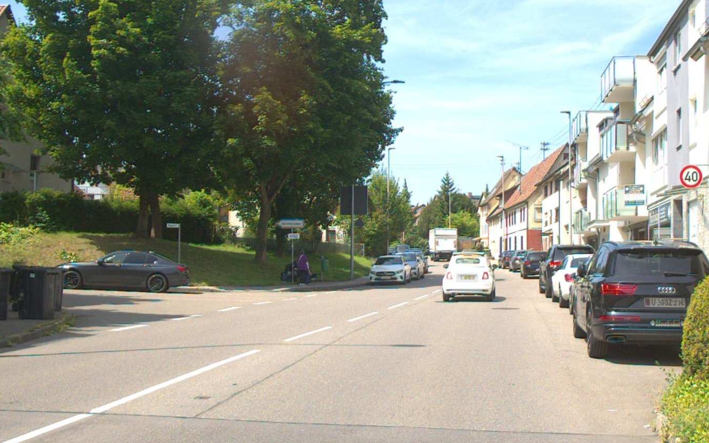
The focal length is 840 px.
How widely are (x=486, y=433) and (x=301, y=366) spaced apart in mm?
4622

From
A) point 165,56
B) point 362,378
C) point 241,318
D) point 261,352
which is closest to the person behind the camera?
point 362,378

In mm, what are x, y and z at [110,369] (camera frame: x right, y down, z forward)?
(-3165, 1828, 11105)

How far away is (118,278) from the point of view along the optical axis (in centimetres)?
3204

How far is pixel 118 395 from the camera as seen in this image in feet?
29.8

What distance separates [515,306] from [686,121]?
857 centimetres

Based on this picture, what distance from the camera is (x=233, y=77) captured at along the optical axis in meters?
36.7

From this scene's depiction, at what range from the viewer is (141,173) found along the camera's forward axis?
3876 centimetres

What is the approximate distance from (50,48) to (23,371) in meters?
26.9

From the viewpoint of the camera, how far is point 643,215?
37.6m

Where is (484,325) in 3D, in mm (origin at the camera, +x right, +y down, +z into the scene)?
(2764, 2096, 17678)

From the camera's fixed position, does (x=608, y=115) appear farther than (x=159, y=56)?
Yes

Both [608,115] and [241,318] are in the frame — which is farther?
[608,115]

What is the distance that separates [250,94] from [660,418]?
108 feet

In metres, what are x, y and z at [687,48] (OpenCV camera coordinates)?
(10.61, -5.28, 26.43)

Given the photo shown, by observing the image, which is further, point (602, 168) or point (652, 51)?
point (602, 168)

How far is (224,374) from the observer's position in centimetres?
1046

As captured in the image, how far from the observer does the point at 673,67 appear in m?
28.5

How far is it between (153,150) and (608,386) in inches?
1199

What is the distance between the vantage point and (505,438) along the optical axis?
695cm

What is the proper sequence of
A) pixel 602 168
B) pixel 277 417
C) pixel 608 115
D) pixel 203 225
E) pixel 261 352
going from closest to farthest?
pixel 277 417 → pixel 261 352 → pixel 602 168 → pixel 608 115 → pixel 203 225

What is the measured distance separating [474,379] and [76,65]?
28.5 metres

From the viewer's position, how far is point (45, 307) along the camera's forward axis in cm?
1795
